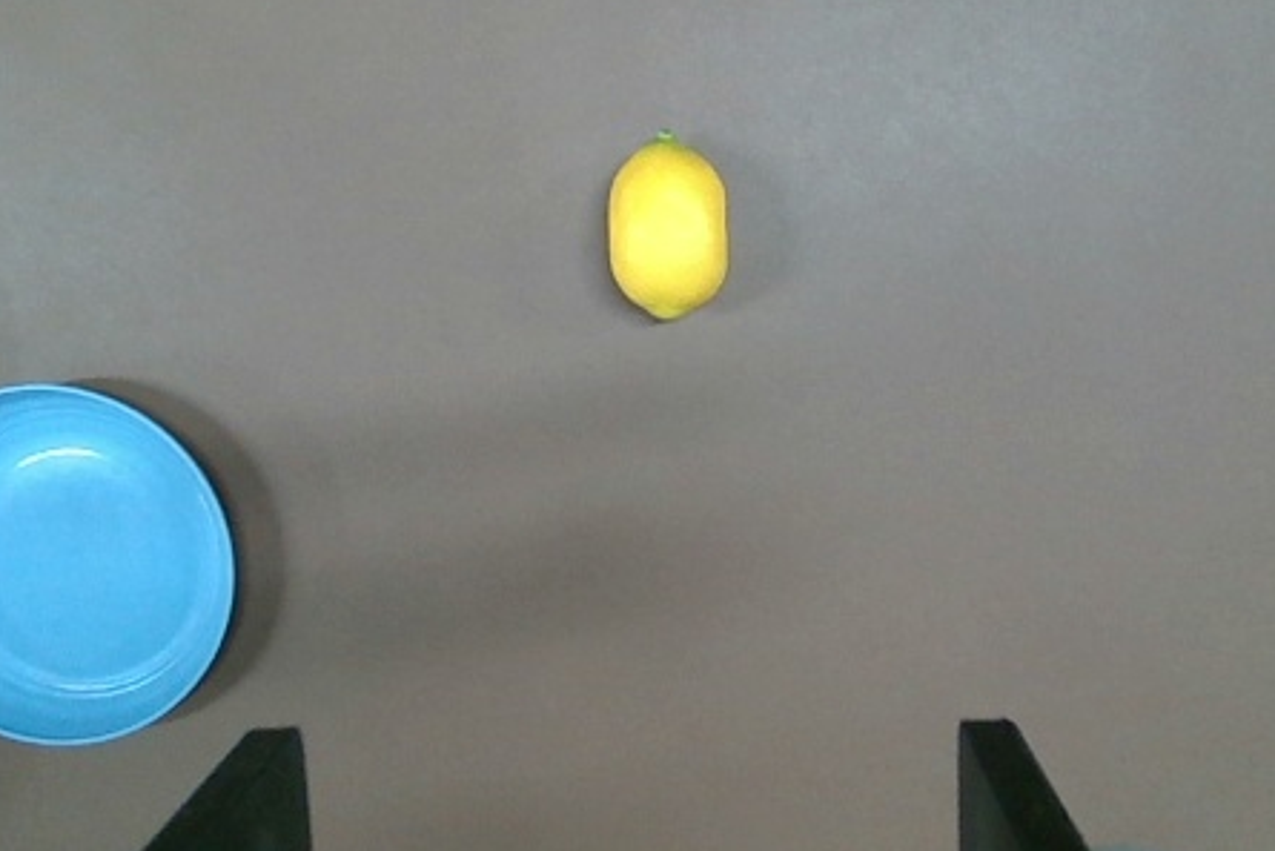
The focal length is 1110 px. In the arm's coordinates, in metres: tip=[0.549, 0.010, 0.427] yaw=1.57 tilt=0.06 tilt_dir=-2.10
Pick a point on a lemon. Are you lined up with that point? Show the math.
Lemon: at (666, 207)
Going straight down, the gripper lands at: (720, 375)
Error right in the picture ≈ -0.024 m
Error up in the picture ≈ 0.088 m
Picture right, in the arm's axes = (cos(yaw), sin(yaw)) = (cos(1.57), sin(1.57)) = (0.001, 1.000)
Picture up, in the arm's axes = (-sin(yaw), cos(yaw)) = (-1.000, 0.001)
Move = error right × picture right + error up × picture up = -0.024 × (0.001, 1.000) + 0.088 × (-1.000, 0.001) = (-0.088, -0.024) m
Target = tip + move = (0.549, 0.010) + (-0.088, -0.024) = (0.461, -0.014) m
Length of the move = √((-0.088)² + (-0.024)²) = 0.091 m
Lined up (within 0.02 m)? 0.091 ≥ 0.02, so no
